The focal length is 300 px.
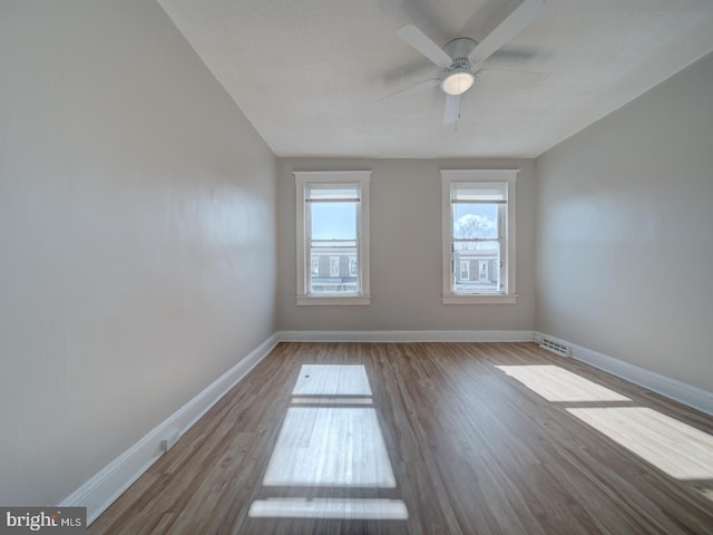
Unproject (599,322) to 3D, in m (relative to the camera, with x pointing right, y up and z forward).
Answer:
(2.62, -0.59, 3.18)

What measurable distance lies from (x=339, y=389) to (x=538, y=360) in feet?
7.94

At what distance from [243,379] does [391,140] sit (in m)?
3.19

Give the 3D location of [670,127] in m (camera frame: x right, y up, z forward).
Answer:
(2.61, 1.17, 2.46)

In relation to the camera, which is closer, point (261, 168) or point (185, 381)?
point (185, 381)

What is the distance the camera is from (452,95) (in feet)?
7.81

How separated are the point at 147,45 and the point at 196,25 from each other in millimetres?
420

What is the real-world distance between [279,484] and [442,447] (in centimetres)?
95

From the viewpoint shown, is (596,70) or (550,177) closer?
(596,70)

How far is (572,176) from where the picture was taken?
11.8ft

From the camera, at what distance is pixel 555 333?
388 centimetres

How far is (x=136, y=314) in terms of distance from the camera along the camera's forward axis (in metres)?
1.54

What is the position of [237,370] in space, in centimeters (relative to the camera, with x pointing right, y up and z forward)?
(-112, -98, 280)

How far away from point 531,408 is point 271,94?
340 centimetres

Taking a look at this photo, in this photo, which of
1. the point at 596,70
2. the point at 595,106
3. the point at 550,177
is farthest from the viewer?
the point at 550,177

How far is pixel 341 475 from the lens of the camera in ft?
4.98

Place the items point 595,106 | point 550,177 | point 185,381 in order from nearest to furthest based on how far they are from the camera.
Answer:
point 185,381 < point 595,106 < point 550,177

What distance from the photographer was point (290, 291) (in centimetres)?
431

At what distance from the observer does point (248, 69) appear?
2318 millimetres

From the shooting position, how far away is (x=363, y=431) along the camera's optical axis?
1.92m

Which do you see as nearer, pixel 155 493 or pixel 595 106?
pixel 155 493

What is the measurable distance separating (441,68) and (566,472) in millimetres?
2716

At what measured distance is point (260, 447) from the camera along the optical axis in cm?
176
